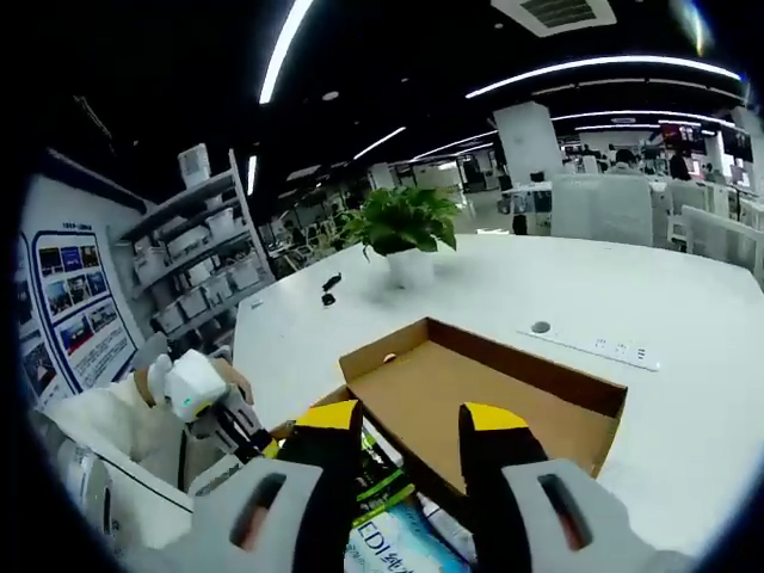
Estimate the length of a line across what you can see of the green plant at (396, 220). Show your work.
Actual size ≈ 33.7 cm
Edge pixels: (345, 225), (454, 215)
Size in the image = sqrt((454 - 345)^2 + (225 - 215)^2) = 109 px
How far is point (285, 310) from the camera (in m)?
0.984
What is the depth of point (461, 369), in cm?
31.2
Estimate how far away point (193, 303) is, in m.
1.762
